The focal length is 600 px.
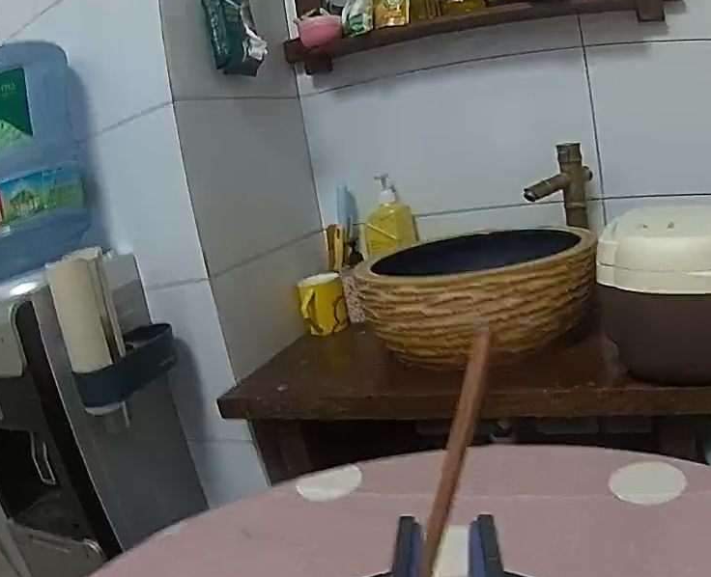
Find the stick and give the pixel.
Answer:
(458, 437)

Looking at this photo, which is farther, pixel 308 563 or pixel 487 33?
pixel 487 33

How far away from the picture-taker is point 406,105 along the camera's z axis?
1165 millimetres

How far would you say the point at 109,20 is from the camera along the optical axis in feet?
2.994

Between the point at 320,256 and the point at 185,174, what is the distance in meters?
0.422

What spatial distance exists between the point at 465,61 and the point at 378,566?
0.954m

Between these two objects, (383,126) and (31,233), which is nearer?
(31,233)

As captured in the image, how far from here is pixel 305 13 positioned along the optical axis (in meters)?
1.172

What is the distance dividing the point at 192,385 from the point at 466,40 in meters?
0.828

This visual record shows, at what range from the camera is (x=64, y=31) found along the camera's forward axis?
96.3 centimetres

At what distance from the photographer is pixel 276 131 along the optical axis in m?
1.173

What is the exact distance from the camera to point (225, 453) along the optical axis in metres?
1.062

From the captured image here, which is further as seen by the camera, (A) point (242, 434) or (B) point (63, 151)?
(A) point (242, 434)

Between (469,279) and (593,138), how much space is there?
1.615ft

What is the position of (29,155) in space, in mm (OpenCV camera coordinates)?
(-528, -230, 842)

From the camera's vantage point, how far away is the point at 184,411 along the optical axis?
1.073 m

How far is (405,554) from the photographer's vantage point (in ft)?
0.328

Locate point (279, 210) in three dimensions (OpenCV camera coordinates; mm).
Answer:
(-151, -155, 1166)
